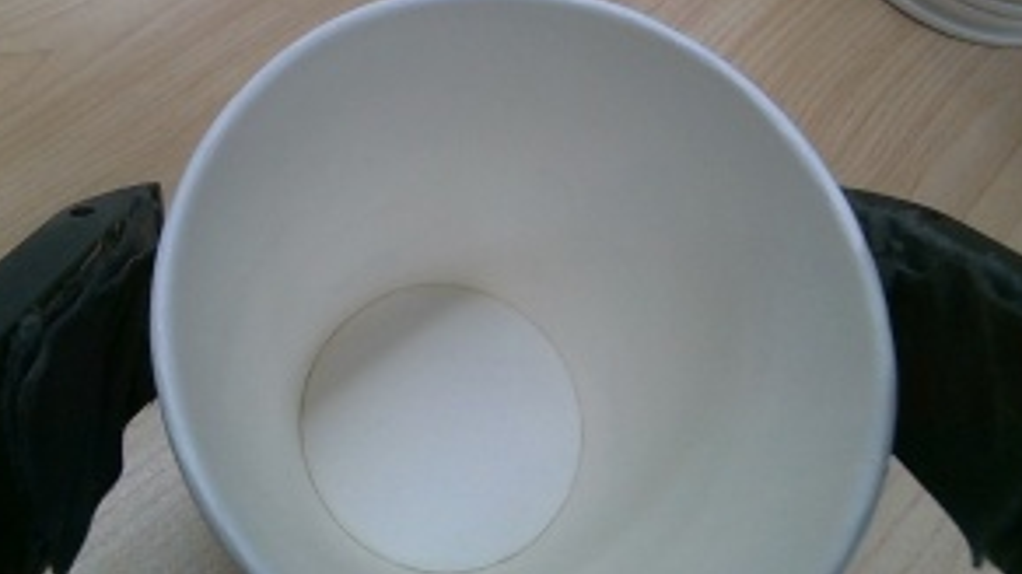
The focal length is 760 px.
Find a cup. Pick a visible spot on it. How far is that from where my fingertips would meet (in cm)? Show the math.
Where the fingertips would meet: at (473, 264), depth: about 11.4 cm
Cup: at (526, 355), depth: about 15.0 cm
Forward = object depth - fingertip depth = 15.0 - 11.4 = 3.6 cm
Right of the fingertips: about 1.4 cm
Down from the fingertips: about 2.0 cm
Straight-line distance = sqrt(forward^2 + right^2 + down^2) = sqrt(3.6^2 + 1.4^2 + 2.0^2) = 4.3 cm
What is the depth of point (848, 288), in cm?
6.9
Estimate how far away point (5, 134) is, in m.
0.166
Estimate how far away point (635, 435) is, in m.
0.105
